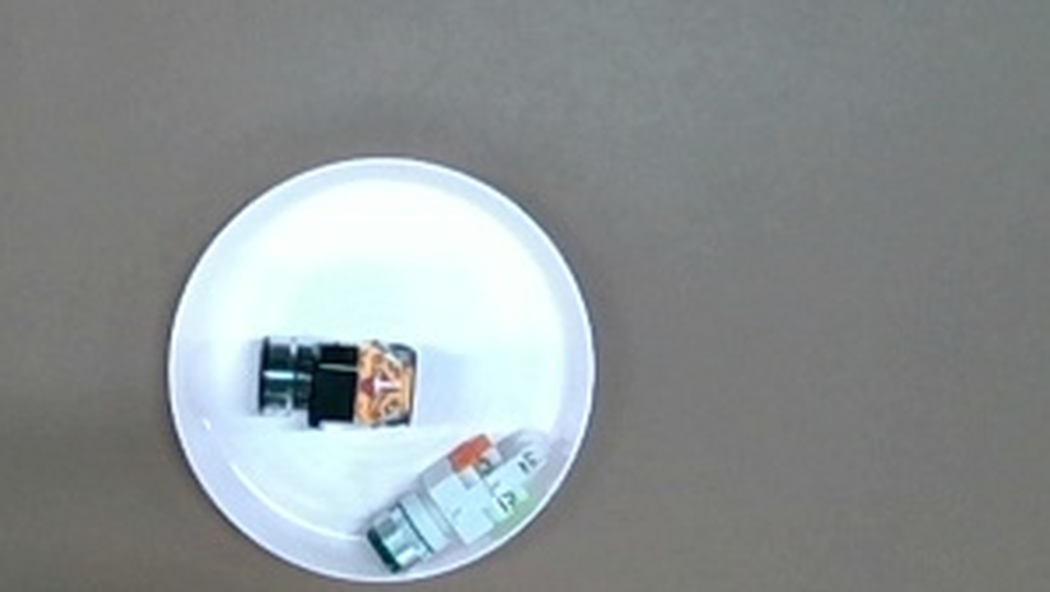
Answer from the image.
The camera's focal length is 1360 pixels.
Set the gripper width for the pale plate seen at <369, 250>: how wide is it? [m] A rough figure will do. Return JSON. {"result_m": 0.19}
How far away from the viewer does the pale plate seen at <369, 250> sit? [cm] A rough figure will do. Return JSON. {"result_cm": 60}
